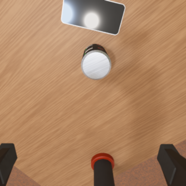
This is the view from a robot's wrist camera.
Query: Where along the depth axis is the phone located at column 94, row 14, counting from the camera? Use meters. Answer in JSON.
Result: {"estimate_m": 0.397}
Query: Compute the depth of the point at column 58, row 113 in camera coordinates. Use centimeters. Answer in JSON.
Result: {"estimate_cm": 52.2}
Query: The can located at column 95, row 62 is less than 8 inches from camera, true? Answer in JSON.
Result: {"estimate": false}
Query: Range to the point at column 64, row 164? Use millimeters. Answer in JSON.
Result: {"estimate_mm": 618}
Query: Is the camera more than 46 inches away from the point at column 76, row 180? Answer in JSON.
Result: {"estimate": false}
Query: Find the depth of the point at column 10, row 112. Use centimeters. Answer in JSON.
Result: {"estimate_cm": 51.9}
